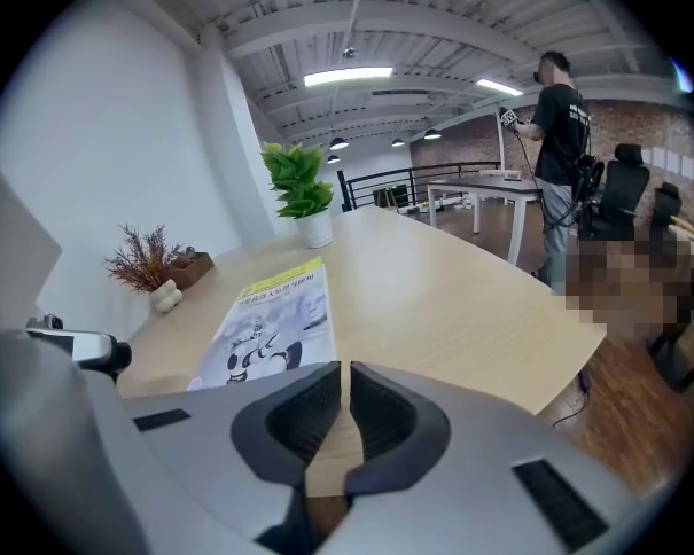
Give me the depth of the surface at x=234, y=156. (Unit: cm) 105.4 centimetres
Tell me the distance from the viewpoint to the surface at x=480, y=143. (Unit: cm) 293.5 centimetres
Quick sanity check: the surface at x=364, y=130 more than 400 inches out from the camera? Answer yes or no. No
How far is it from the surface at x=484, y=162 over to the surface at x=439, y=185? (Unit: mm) 3406 millimetres
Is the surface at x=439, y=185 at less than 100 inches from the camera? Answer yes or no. Yes
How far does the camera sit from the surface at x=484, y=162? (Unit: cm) 301.3 centimetres
